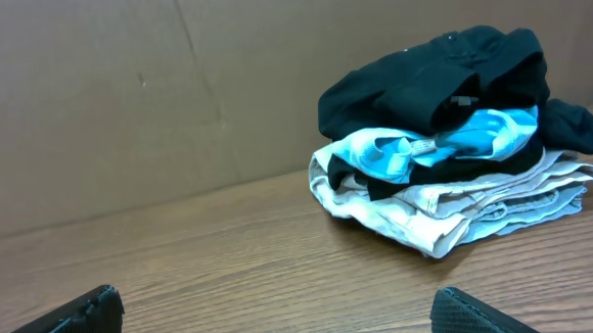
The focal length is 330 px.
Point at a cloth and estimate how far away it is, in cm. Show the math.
Position in the image: (382, 151)
Opposite edges: (346, 162), (534, 131)
Apparent size = sqrt((534 - 346)^2 + (162 - 131)^2) = 191 px
Real size: about 18.2 cm
Distance = focal length * real size / apparent size = 330 * 18.2 / 191 = 31.4 cm
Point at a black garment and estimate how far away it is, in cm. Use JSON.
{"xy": [482, 64], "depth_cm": 33.8}
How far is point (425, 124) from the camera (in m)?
0.311
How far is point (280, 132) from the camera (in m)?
0.601
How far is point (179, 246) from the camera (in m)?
0.504
